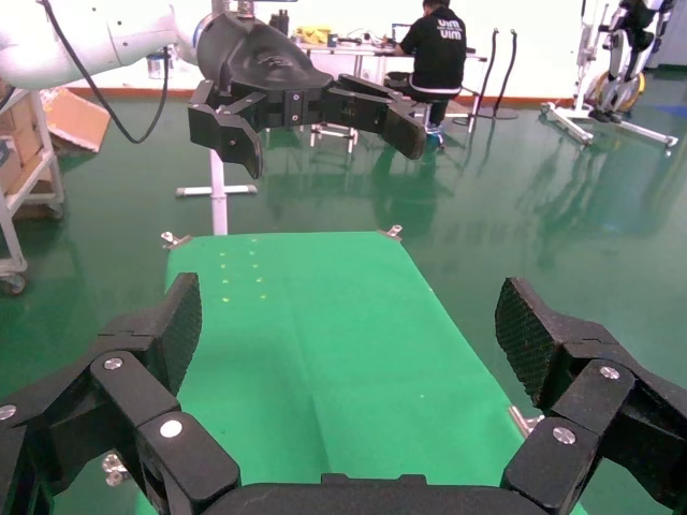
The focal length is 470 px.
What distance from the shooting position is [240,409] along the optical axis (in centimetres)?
78.7

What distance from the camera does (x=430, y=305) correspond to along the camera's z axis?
40.74 inches

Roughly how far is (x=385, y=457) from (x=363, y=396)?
12.3cm

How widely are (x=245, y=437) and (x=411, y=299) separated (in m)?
0.477

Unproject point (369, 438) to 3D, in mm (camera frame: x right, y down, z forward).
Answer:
(41, 289, 746)

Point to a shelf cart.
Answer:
(3,208)

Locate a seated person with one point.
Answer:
(434, 48)

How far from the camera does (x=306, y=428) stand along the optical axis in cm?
75.9

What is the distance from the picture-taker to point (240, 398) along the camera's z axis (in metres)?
0.807

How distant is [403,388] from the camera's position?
2.739 feet

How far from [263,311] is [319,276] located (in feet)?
0.576

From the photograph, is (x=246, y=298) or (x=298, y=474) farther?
(x=246, y=298)

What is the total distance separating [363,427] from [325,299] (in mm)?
345

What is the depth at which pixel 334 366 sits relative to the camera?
87.8 cm

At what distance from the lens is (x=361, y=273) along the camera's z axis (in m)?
1.132

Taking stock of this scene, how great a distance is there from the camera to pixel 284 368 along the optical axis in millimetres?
868

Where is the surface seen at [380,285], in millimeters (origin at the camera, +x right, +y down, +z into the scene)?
(84, 66, 1089)
